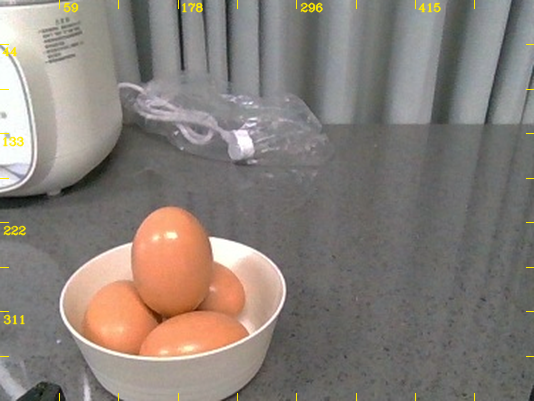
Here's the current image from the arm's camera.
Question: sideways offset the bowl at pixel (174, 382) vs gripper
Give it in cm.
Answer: 3.8cm to the left

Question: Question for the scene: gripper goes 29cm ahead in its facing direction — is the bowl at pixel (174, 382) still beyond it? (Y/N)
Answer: N

